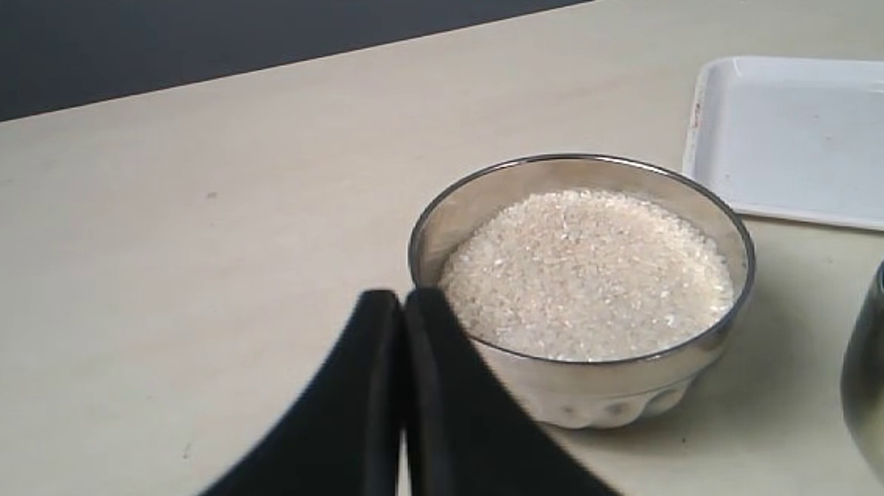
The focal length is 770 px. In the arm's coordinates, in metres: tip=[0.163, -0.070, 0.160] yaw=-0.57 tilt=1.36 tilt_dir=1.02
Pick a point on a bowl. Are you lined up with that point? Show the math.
Bowl: pixel (583, 273)
Spot straight below the gripper: below the image
Offset right in the image ~ 0.076 m
Offset up in the image ~ 0.193 m
Image right, in the arm's axes = (cos(yaw), sin(yaw)) = (cos(-0.57), sin(-0.57)) = (0.842, -0.540)
Image up, in the arm's axes = (-sin(yaw), cos(yaw)) = (0.540, 0.842)
Move = offset right * image right + offset up * image up = 0.076 * (0.842, -0.540) + 0.193 * (0.540, 0.842) = (0.168, 0.121) m
New position = tip + move = (0.163, -0.070) + (0.168, 0.121) = (0.331, 0.051) m
Length of the move = sqrt(0.168**2 + 0.121**2) = 0.207 m
Lined up (within 0.02 m)? 0.207 >= 0.02, so no
